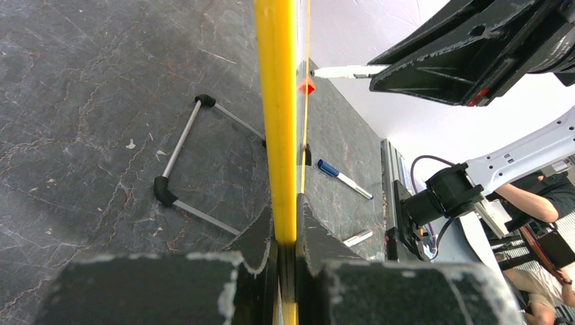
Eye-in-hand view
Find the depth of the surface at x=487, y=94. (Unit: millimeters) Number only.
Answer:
238
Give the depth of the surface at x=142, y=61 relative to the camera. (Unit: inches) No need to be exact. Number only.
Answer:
12
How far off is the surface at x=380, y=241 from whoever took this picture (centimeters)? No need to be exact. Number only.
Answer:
48
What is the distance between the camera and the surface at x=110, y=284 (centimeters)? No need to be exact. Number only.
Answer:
3
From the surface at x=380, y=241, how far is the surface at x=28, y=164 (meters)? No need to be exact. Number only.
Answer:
0.44
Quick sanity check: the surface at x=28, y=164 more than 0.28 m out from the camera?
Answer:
no
